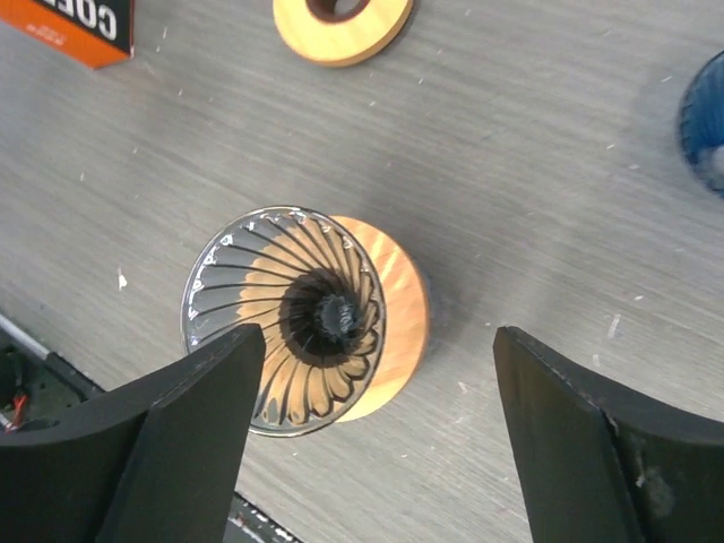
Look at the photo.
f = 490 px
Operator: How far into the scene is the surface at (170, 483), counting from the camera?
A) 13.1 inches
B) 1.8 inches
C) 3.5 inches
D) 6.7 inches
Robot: C
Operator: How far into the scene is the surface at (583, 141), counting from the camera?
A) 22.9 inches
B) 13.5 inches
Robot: B
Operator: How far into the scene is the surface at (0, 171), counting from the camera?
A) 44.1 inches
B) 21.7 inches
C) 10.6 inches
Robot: B
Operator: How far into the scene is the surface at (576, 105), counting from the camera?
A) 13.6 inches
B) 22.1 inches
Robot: A
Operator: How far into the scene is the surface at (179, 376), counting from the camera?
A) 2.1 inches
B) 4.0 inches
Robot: B
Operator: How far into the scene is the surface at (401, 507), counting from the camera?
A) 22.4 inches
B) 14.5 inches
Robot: B
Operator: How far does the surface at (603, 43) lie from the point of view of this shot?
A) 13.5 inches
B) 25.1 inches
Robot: A
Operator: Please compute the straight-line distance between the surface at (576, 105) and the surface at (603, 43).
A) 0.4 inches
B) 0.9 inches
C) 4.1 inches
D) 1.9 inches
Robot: D
